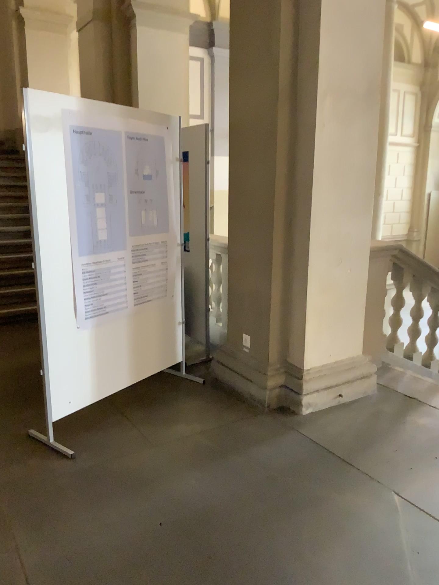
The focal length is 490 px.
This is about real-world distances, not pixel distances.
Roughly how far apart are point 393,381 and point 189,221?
2.06 metres

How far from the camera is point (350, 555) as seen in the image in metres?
1.97

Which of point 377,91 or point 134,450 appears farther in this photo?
point 377,91

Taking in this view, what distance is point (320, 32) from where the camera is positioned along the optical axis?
9.36 ft

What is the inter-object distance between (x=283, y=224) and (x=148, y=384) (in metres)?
1.53

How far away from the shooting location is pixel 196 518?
2.18 metres

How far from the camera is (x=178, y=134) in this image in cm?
385

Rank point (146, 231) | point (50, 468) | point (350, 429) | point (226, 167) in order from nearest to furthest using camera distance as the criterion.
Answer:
point (50, 468) < point (350, 429) < point (146, 231) < point (226, 167)

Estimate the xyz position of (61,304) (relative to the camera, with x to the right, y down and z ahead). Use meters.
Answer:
(-0.89, 0.07, 2.72)

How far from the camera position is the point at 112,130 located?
9.45 feet

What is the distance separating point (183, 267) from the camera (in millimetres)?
4184

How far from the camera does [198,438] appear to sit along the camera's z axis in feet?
9.44

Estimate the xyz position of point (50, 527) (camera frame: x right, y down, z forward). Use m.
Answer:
(-0.74, 1.04, 2.12)

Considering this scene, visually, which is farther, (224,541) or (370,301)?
(370,301)

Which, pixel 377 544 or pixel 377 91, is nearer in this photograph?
pixel 377 544

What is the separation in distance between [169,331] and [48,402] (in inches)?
43.0

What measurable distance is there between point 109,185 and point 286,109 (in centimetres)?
118

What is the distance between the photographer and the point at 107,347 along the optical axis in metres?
3.10

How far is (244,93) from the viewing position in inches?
127

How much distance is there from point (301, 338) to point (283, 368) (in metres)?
0.24

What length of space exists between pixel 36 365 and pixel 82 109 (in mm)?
2201

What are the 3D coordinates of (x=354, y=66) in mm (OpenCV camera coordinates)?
(829, -1390, 3006)

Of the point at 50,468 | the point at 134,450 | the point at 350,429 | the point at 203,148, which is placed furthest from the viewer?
the point at 203,148
